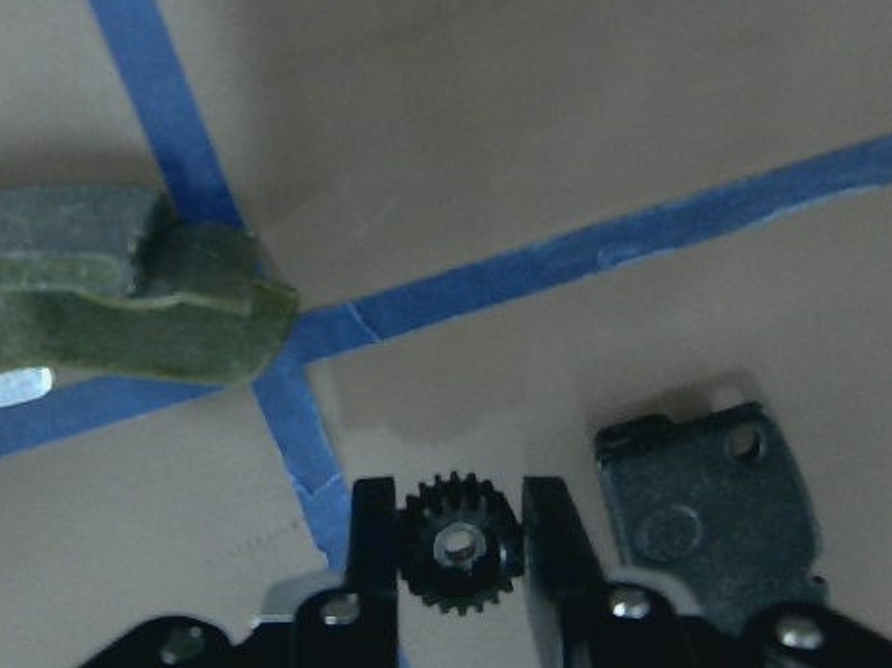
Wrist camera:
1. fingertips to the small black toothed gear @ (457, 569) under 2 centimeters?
Yes
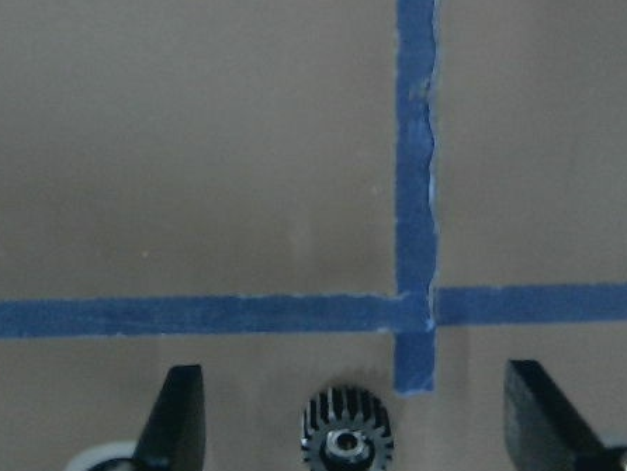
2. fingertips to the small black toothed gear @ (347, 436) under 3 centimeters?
Yes
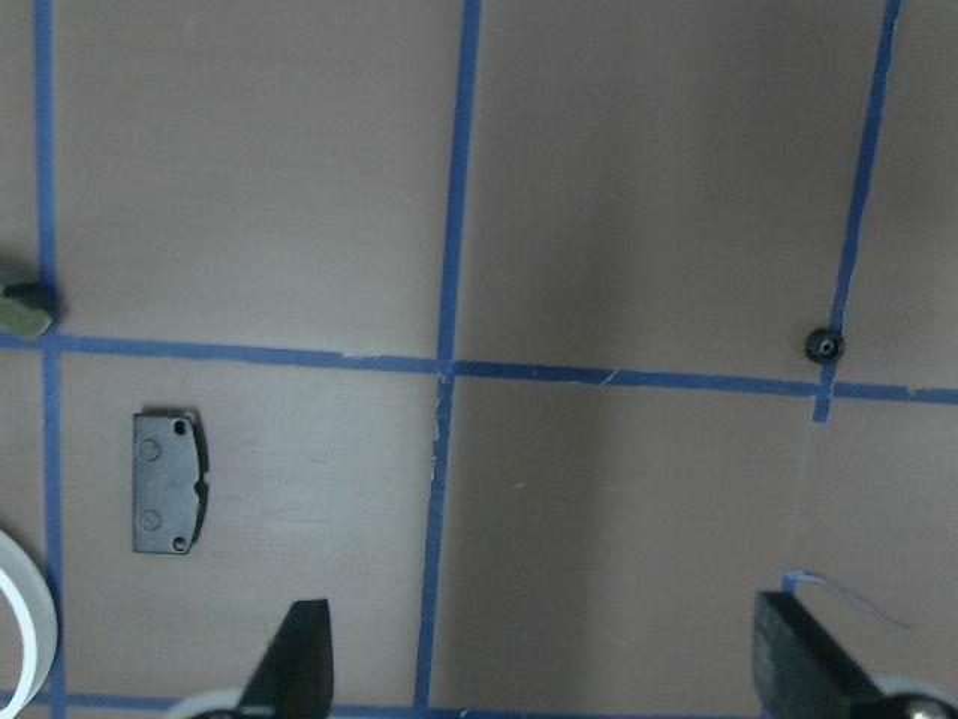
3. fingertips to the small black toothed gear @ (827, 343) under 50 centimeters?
Yes
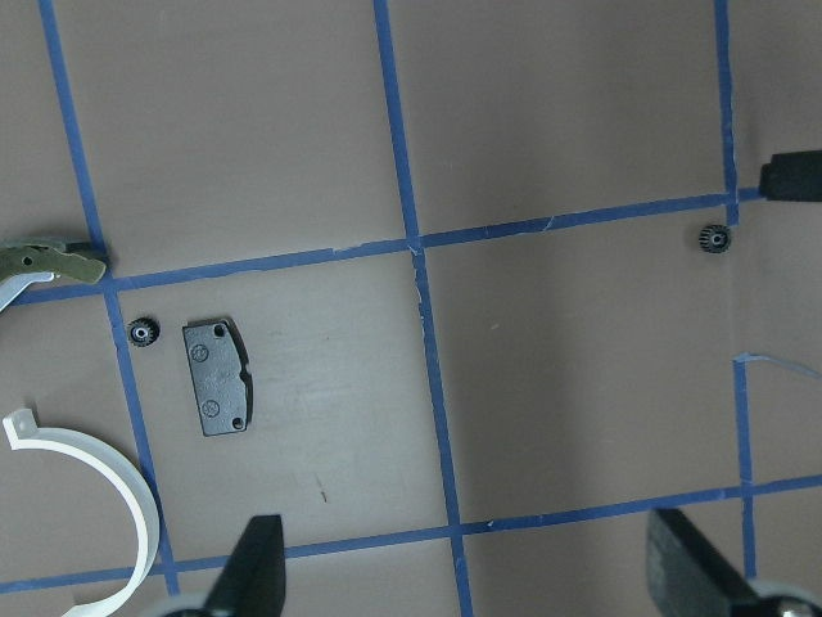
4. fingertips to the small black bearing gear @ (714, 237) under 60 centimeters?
Yes
